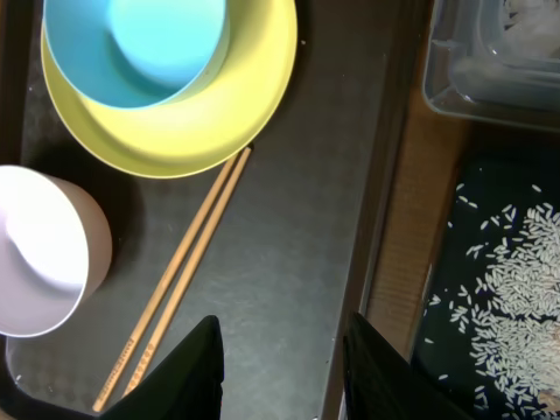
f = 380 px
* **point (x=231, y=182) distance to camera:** 27cm
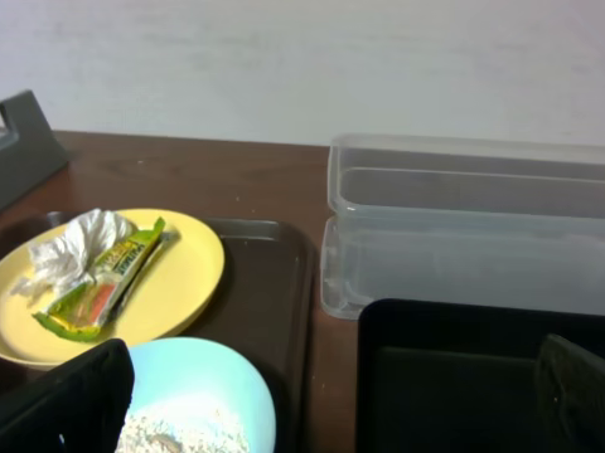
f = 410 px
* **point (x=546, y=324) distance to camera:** 27cm
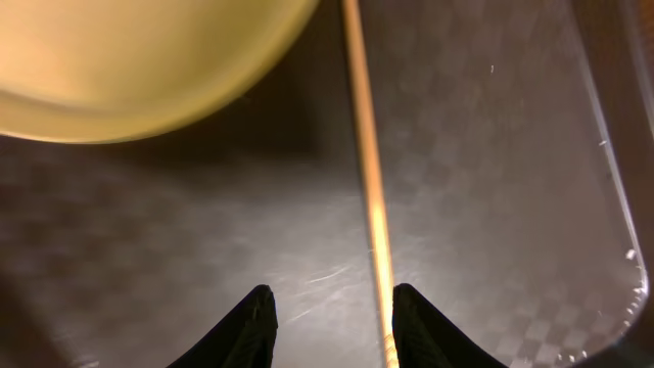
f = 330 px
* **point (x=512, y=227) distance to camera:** 16cm
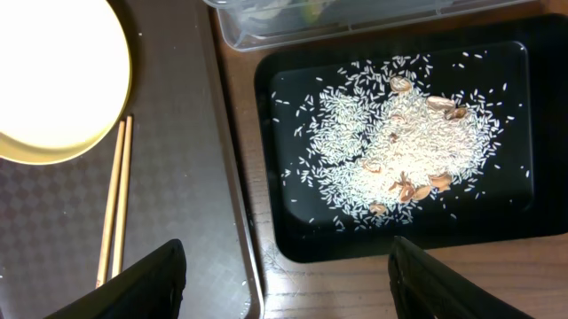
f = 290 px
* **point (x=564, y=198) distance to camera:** 26cm
